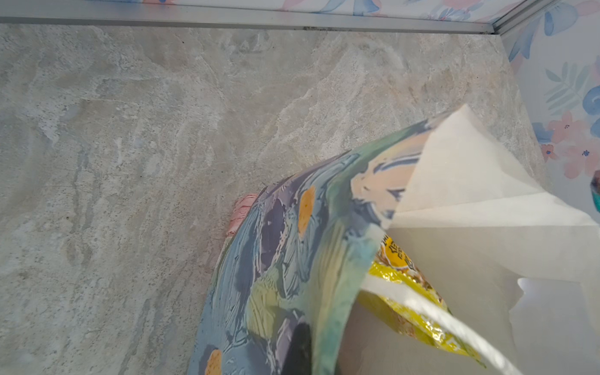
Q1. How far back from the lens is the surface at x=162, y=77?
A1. About 32.2 centimeters.

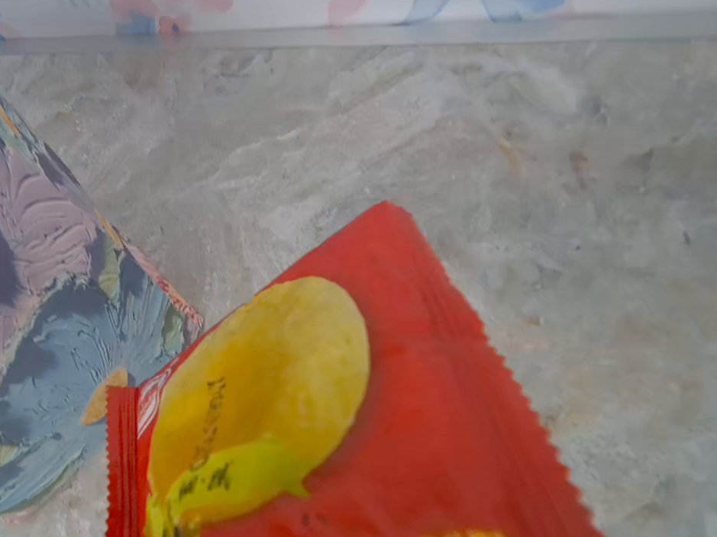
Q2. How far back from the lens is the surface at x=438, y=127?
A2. About 45.5 centimeters.

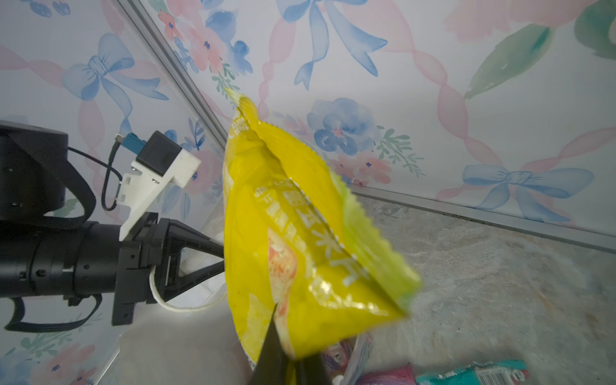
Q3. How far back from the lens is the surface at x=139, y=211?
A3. About 18.9 centimeters.

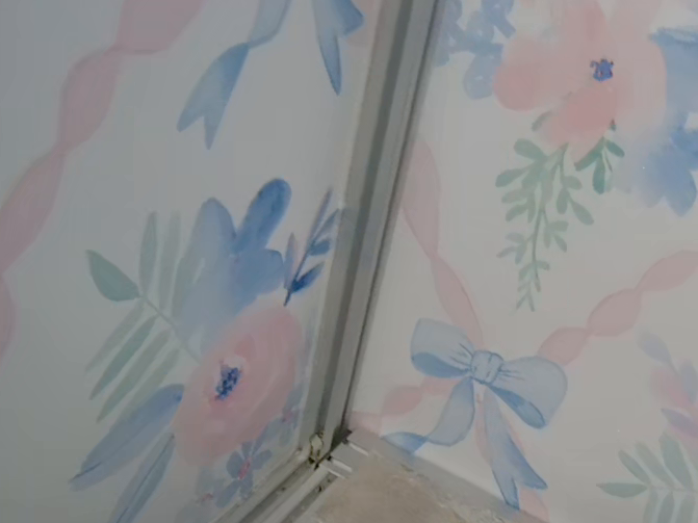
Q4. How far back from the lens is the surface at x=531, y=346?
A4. About 56.9 centimeters.

